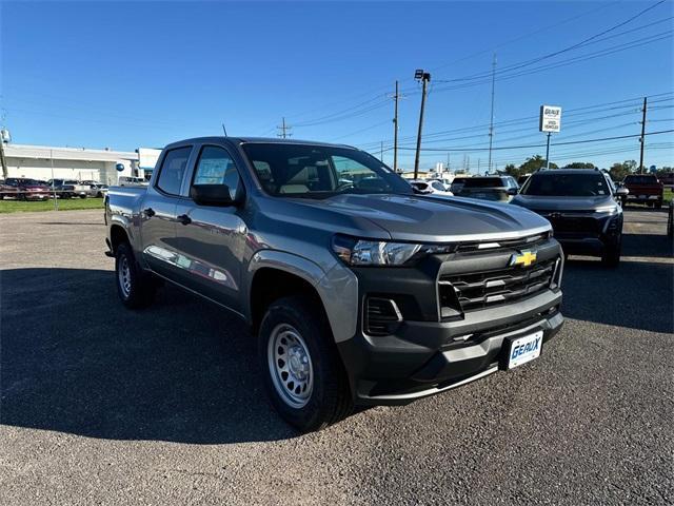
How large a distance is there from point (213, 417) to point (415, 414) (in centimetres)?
136

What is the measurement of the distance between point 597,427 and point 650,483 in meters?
0.55

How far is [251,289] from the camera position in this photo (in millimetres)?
3348

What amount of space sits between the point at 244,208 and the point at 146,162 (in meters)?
50.7

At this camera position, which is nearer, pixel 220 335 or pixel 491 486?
pixel 491 486

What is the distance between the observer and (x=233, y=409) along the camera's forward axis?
3.31 metres

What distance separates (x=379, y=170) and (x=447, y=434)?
2.43m

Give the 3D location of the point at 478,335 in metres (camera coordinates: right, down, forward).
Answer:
(0.78, 0.45, 2.63)

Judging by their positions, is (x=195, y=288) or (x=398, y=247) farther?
(x=195, y=288)

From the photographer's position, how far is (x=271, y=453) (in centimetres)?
281

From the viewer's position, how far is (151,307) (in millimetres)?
5816

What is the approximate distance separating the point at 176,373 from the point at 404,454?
2049 millimetres

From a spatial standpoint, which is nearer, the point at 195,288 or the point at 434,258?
the point at 434,258

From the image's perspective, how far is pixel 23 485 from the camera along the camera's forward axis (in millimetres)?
2527

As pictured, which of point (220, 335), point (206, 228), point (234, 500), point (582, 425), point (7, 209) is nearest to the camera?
point (234, 500)

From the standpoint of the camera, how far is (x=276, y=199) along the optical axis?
3291 mm

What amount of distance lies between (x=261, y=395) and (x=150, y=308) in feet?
9.33

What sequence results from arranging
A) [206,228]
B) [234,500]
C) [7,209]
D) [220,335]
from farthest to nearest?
1. [7,209]
2. [220,335]
3. [206,228]
4. [234,500]

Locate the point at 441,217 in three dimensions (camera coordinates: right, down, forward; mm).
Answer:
(615, -207, 2818)

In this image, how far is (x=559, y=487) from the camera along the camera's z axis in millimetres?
2477

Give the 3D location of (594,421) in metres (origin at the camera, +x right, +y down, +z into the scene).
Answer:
(1.68, 1.09, 3.13)

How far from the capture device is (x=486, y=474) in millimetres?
2586

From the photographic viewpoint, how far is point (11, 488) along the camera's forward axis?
2.50 metres
